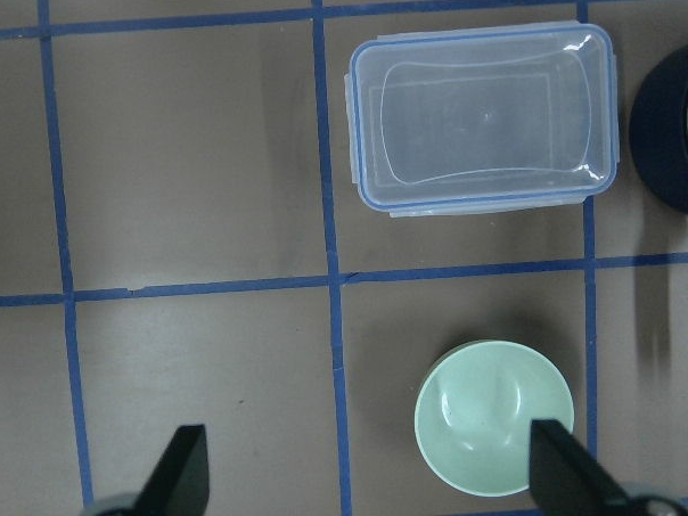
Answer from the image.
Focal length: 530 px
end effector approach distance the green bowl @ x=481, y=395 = 32.3 cm.
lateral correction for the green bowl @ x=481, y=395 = Right.
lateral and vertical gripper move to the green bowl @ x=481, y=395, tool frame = Right 13.2 cm, down 12.2 cm.
